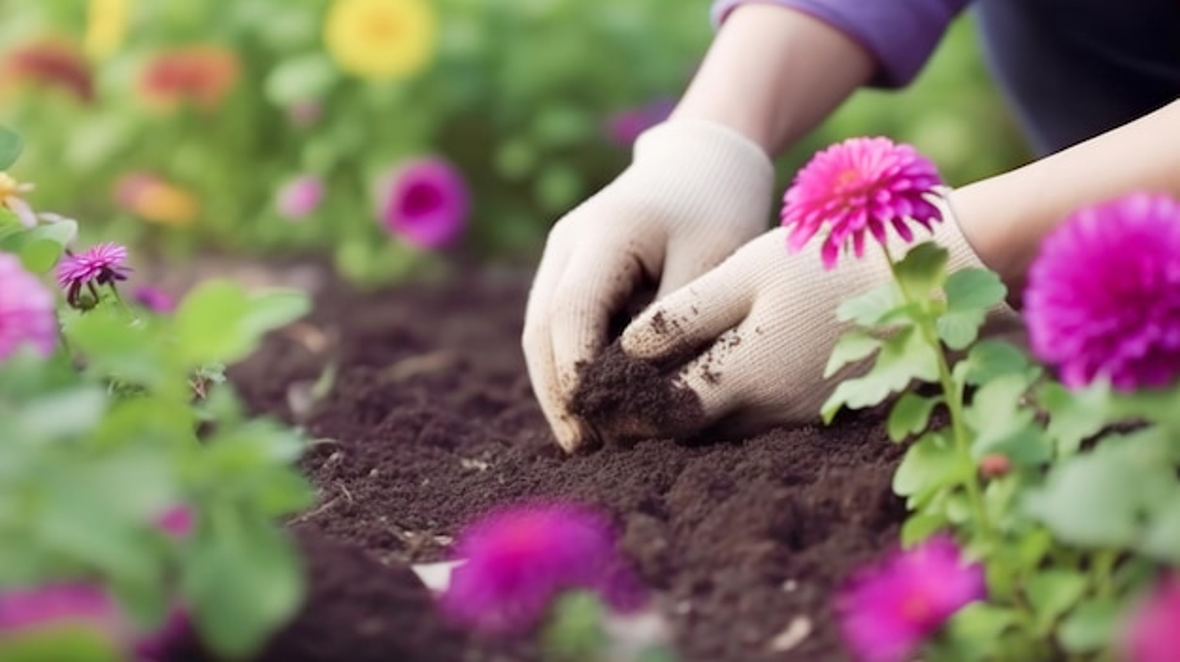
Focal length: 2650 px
How far away from the viewer does the clump of soil near (632, 398) sit in metres? 1.205
How far away from the viewer does the white gardening glove near (770, 331) sit in metres? 1.188
How far away from the viewer does the green leaf near (1105, 491) sit in metres? 0.850
How far away from the viewer does the pink chrysanthemum near (534, 566) sit in metres? 0.890
How far away from the viewer does pixel (700, 215) sit in metres? 1.337
